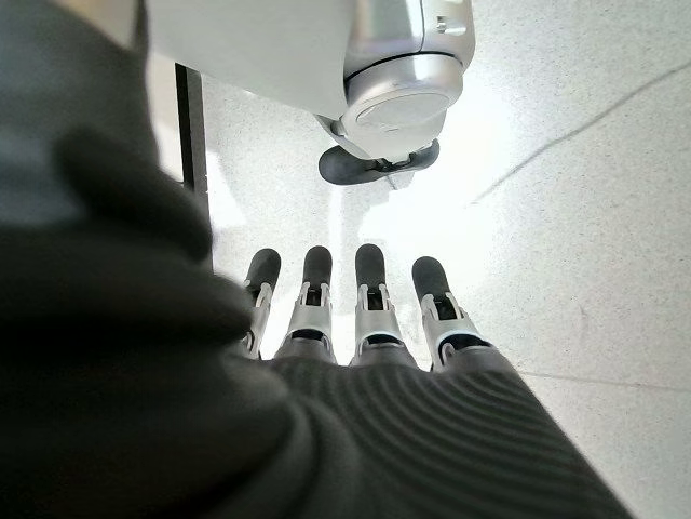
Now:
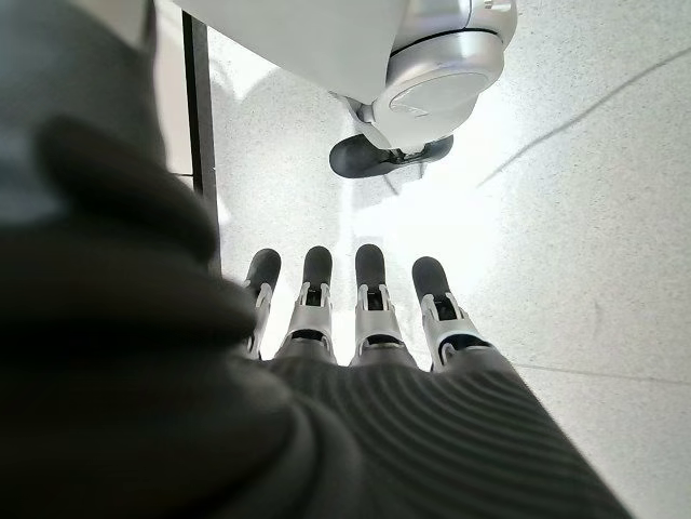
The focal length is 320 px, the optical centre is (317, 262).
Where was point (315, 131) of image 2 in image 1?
[305, 139]
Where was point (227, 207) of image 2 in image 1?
[219, 213]
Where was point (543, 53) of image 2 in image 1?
[526, 63]
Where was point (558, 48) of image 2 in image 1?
[541, 57]
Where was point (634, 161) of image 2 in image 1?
[617, 169]
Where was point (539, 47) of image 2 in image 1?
[522, 57]
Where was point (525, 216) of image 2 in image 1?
[510, 223]
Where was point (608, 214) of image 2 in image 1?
[592, 221]
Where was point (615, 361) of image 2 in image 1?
[602, 367]
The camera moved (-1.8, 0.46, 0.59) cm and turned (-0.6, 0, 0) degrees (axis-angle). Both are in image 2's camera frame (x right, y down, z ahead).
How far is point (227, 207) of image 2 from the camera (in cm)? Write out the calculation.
Match in image 1: (219, 213)
Lens distortion: small
Corrected for the turn = (219, 213) rotated by (0.6, 0, 0) degrees = (219, 210)
Shift in x = 219 − 227 = -8 px, too small to triangulate
Depth by eye ≈ 61.1 cm
